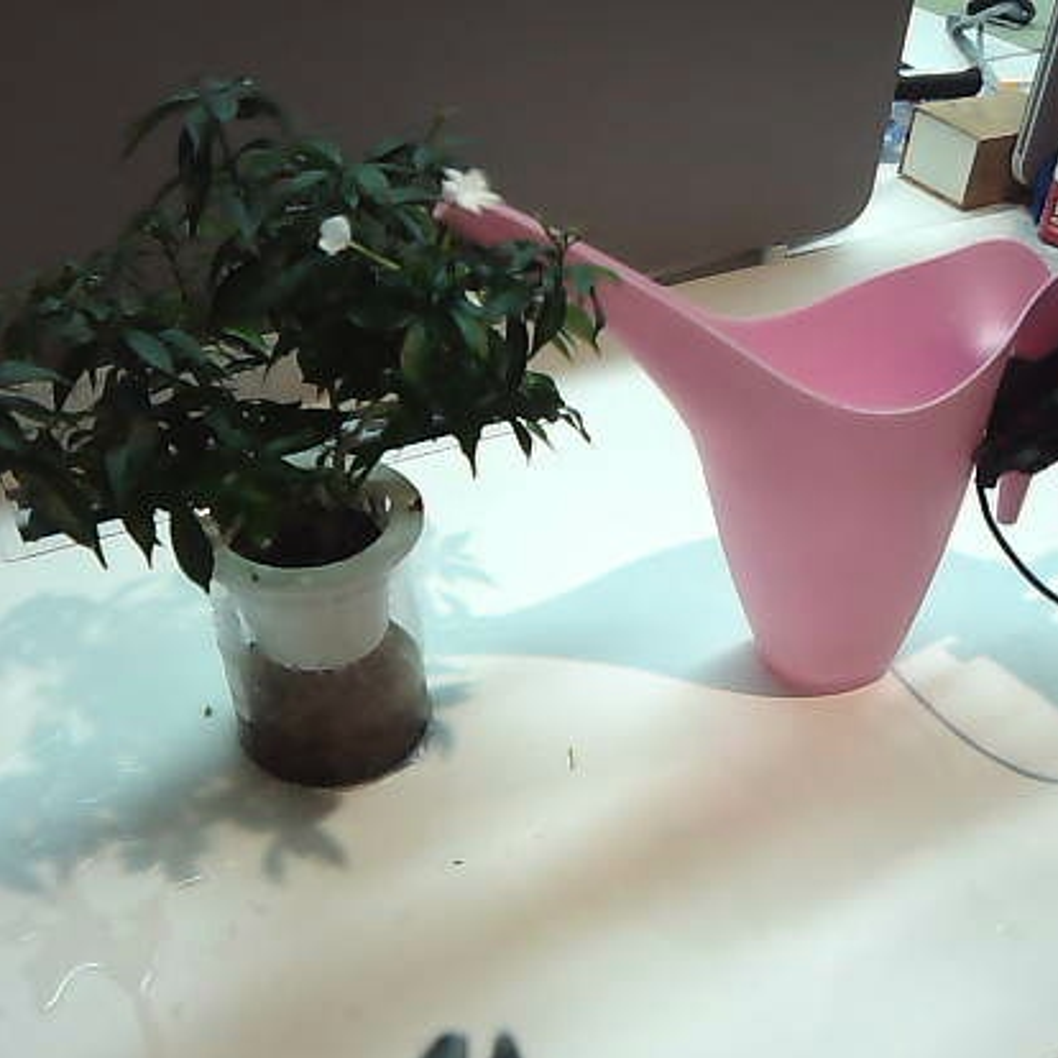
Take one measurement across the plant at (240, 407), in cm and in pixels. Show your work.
Real size ≈ 16.6 cm
Edges: (191, 577), (319, 141)
Apparent size = √((319 - 191)² + (577 - 141)²) = 454 px
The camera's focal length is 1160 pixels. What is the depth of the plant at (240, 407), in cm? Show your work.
Distance = focal length · real size / apparent size = 1160 · 16.6 / 454 = 42.4 cm
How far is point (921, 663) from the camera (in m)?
0.69
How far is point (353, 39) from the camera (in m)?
0.77
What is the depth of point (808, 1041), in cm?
50.6
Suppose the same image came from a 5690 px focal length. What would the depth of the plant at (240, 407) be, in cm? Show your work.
Distance = focal length · real size / apparent size = 5690 · 16.6 / 454 = 208.0 cm
